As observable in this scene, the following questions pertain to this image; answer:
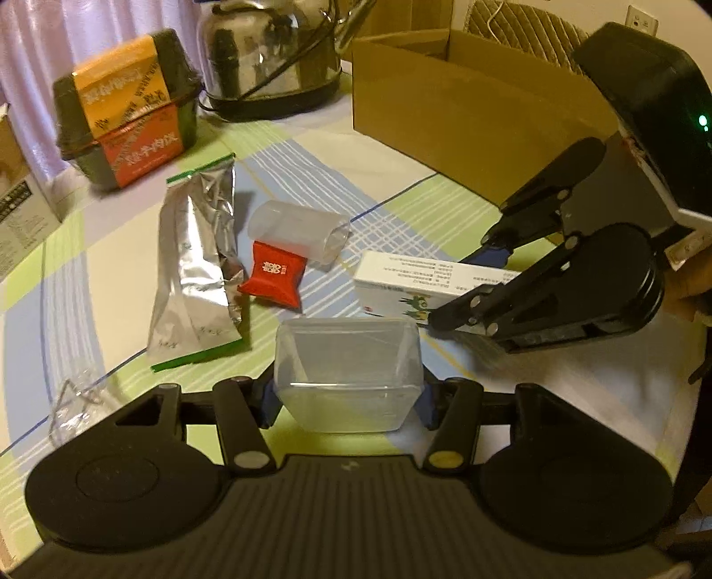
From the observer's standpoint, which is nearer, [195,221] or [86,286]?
[195,221]

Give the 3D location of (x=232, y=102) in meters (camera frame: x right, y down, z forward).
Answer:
(-0.169, -0.262, 0.407)

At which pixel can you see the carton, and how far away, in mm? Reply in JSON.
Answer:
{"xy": [467, 103], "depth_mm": 264}

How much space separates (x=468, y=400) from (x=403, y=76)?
1.070ft

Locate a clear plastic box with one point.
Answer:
(347, 374)

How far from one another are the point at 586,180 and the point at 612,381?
0.566 feet

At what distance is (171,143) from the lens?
356 mm

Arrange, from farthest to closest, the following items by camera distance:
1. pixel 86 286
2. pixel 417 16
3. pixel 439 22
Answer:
pixel 439 22
pixel 417 16
pixel 86 286

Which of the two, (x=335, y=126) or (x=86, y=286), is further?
(x=335, y=126)

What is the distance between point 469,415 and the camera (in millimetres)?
78

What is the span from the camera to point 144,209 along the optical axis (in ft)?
1.058

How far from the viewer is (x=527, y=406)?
78 mm

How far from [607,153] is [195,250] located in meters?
0.267

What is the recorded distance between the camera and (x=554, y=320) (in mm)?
114

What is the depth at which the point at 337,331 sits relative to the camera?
0.120 meters

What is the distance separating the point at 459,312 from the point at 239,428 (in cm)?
14.7

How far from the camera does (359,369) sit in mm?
112

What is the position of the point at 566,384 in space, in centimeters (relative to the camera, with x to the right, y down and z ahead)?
(16.2, 7.5, 20.1)

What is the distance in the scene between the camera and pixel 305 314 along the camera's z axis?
0.244 meters
